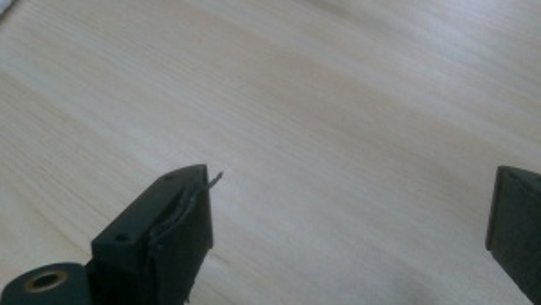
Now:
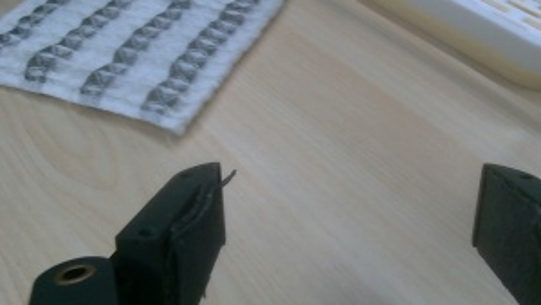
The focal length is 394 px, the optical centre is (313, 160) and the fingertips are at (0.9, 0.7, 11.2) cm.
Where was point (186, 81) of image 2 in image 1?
out of view
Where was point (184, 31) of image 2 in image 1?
out of view
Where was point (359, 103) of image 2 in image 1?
[151, 11]
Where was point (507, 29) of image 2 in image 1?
out of view
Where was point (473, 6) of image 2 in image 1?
out of view
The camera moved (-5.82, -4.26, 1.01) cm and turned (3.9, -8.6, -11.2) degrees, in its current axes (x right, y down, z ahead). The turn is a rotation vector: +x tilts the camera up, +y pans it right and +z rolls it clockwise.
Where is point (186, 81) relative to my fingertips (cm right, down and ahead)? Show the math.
In image 1: out of view, so can't triangulate
Depth by eye ≈ 20.1 cm
Right of the camera = (x - centre x) · depth / focal length = (186 - 313) · 20.1 / 394 = -6.5 cm
Down from the camera = (y - centre y) · depth / focal length = (81 - 160) · 20.1 / 394 = -4.0 cm
Offset = (right, down, depth) - fingertips = (-6.5, -4.0, 20.1) - (0.9, 0.7, 11.2) = (-7.4, -4.7, 8.9) cm
If I closed now, would that point be between the fingertips? no
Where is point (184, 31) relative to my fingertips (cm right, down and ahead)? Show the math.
In image 1: out of view, so can't triangulate
Depth by eye ≈ 22.4 cm
Right of the camera = (x - centre x) · depth / focal length = (184 - 313) · 22.4 / 394 = -7.3 cm
Down from the camera = (y - centre y) · depth / focal length = (31 - 160) · 22.4 / 394 = -7.3 cm
Offset = (right, down, depth) - fingertips = (-7.3, -7.3, 22.4) - (0.9, 0.7, 11.2) = (-8.2, -8.0, 11.2) cm
If I closed now, would that point be between the fingertips? no
